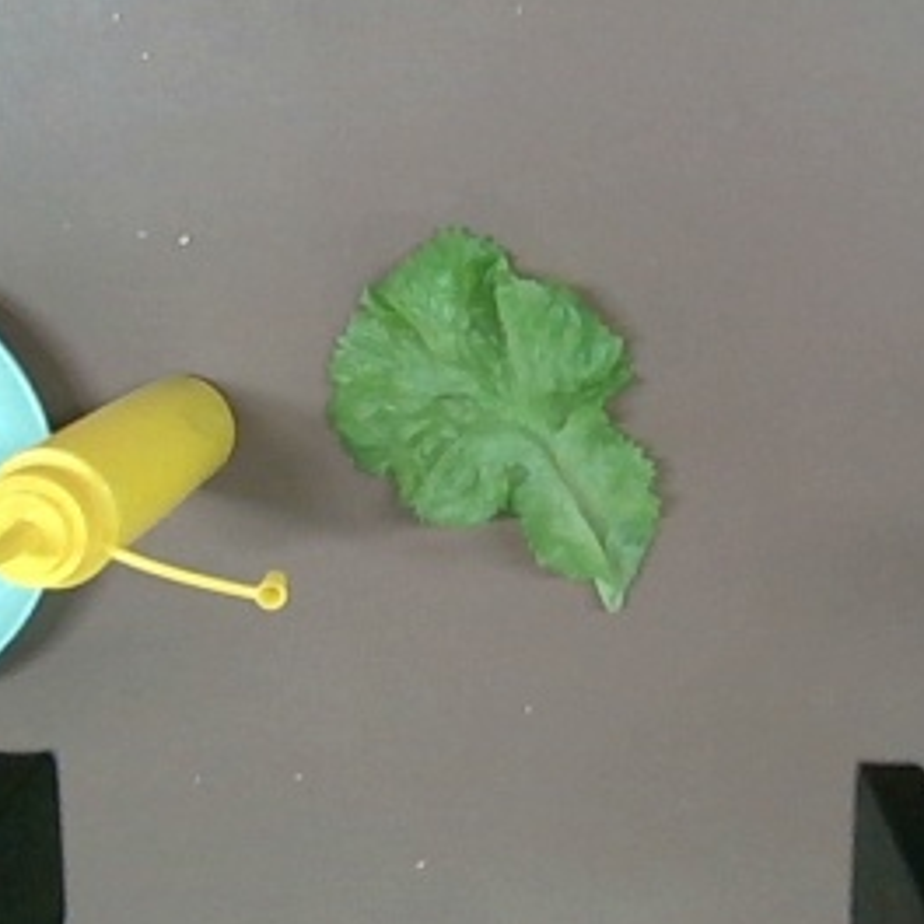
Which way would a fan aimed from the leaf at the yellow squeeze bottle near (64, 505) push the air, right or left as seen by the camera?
left

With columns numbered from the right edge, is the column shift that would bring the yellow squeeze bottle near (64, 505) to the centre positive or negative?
negative

